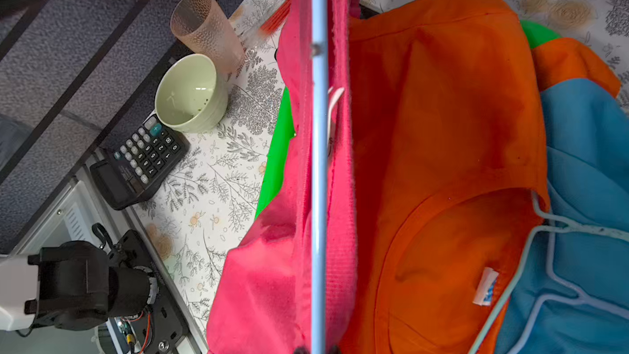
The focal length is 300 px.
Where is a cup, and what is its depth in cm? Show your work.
Pixel: (190, 15)
Edge pixels: (189, 48), (227, 21)
Apparent size = √((227 - 189)² + (48 - 21)²) = 47 px
True size ≈ 6.9 cm
Depth = focal length · true size / apparent size = 300 · 6.9 / 47 = 44.0 cm
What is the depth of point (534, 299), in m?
0.202
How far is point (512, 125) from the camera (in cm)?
22.4
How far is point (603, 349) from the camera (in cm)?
17.8
